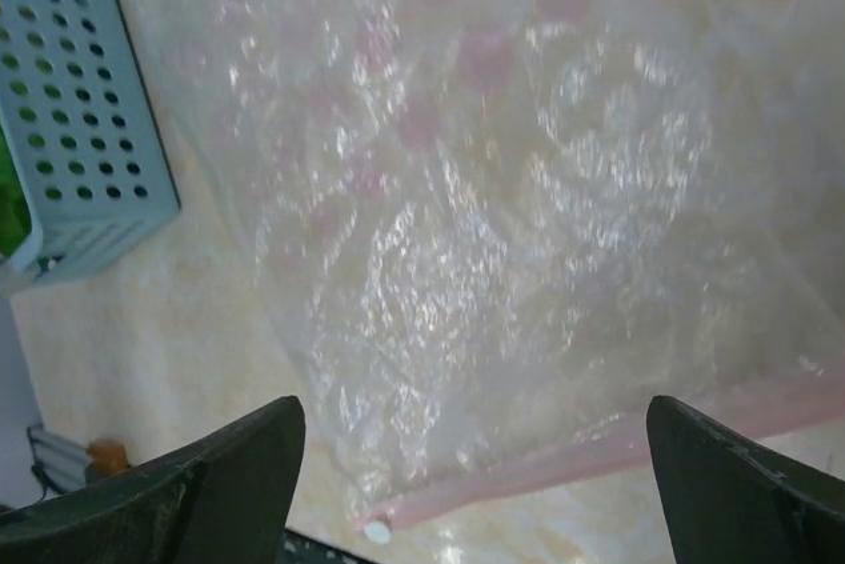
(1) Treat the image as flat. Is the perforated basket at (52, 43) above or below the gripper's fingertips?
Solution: above
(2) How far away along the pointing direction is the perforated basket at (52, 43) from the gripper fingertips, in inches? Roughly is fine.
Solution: 10
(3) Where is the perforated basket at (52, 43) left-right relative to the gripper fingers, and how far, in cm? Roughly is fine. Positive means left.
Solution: +25
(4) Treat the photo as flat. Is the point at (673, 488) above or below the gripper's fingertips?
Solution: below
